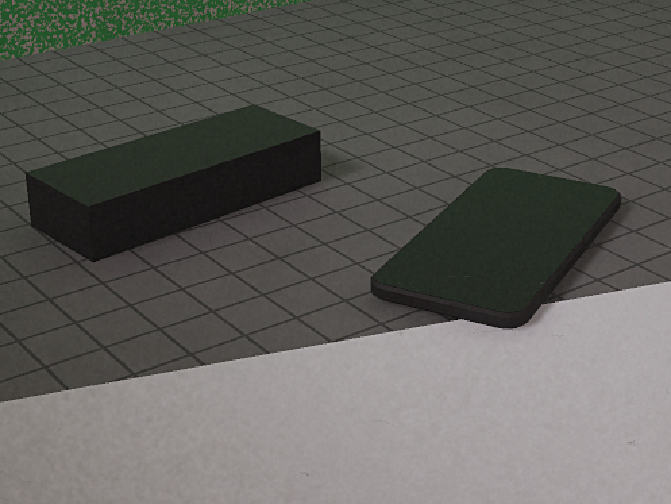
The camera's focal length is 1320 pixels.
Measured from the camera, the phone @ column 498, row 247 is 637 mm away.
The depth of the block @ column 172, row 180 is 663 mm.
The range from the camera to the spot at pixel column 430, row 306 is 594 mm.
In this image, the depth of the spot at pixel column 263, row 246 is roughly 662 mm.
The actual distance between the phone @ column 498, row 247 and the block @ column 172, row 180 is close to 166 mm.
The vector from the spot at pixel column 154, row 173 to the spot at pixel column 154, row 229 has a length of 28 mm.
By my estimate, the spot at pixel column 251, row 149 is 699 mm from the camera.
In camera coordinates, the spot at pixel column 139, row 180 has a depth of 661 mm.
